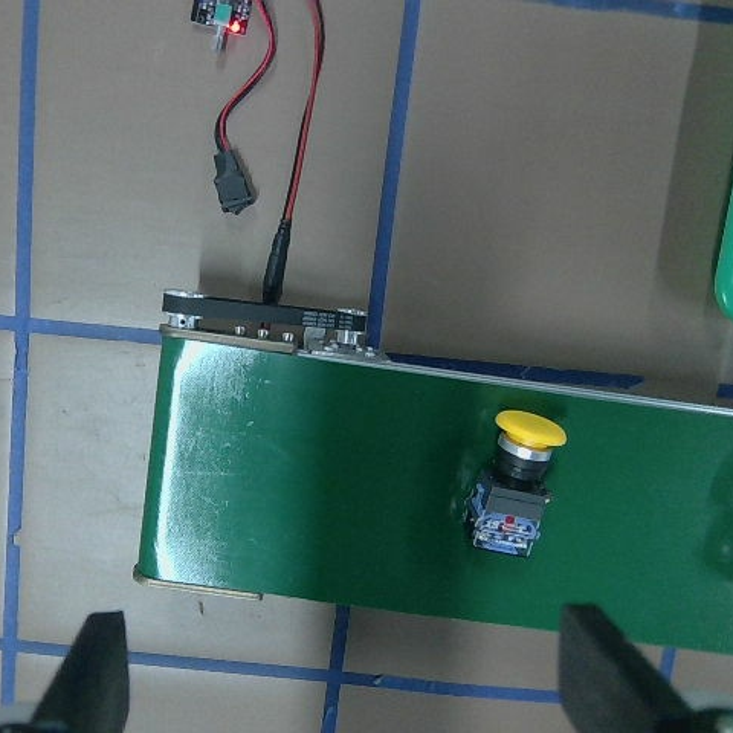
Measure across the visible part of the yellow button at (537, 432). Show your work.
Physical size ≈ 3.8 cm
Edge pixels: (497, 419), (565, 442)
Size in pixels = √((565 − 497)² + (442 − 419)²) = 72 px
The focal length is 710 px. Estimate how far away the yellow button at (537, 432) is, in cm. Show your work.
Depth = focal length × physical size ÷ size in pixels = 710 × 3.8 ÷ 72 = 37.5 cm
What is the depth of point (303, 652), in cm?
51.8
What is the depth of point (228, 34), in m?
0.448
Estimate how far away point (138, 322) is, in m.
0.480
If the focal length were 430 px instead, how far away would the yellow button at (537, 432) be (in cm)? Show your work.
Depth = focal length × physical size ÷ size in pixels = 430 × 3.8 ÷ 72 = 22.7 cm
